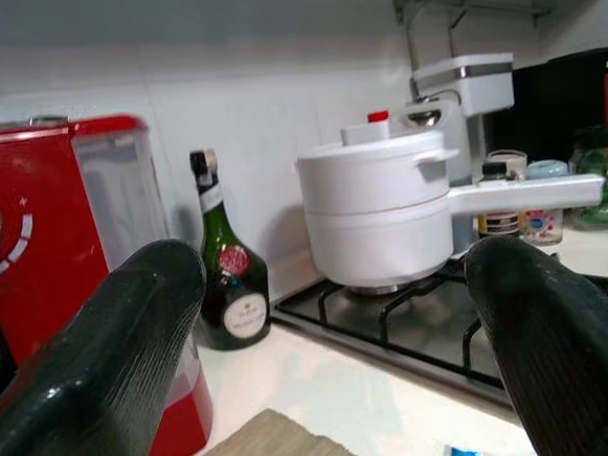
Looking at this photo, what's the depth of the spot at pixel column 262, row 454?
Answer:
It's roughly 33.8 centimeters from the lens.
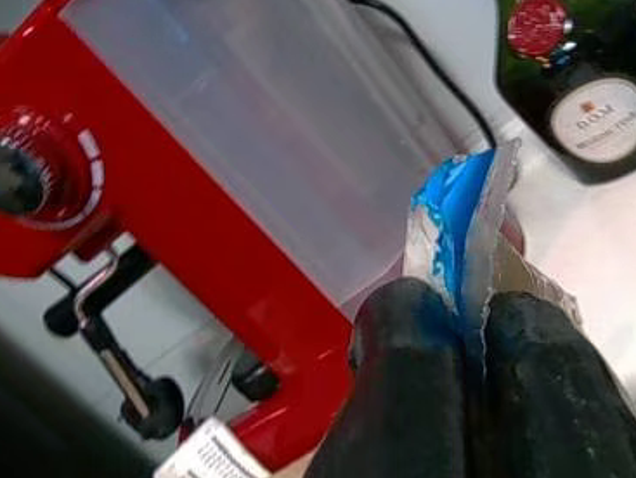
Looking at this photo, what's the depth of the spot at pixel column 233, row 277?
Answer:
It's roughly 38.9 centimeters from the lens.
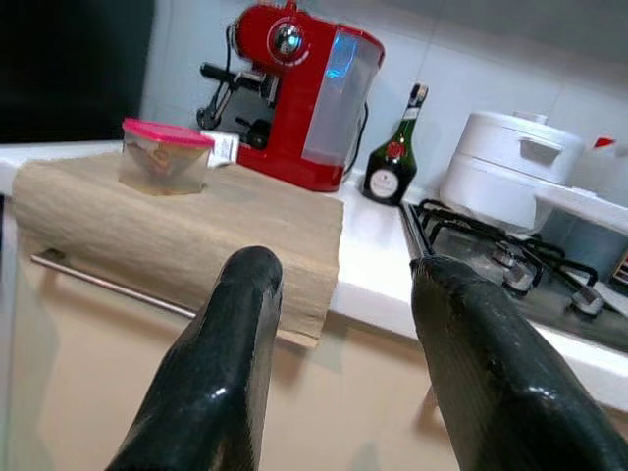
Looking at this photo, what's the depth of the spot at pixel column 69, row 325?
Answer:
It's roughly 44.3 centimeters from the lens.
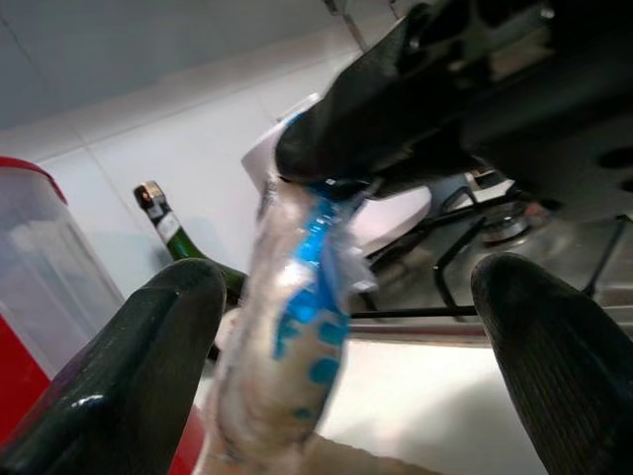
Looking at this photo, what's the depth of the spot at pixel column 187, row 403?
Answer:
It's roughly 7.9 centimeters from the lens.
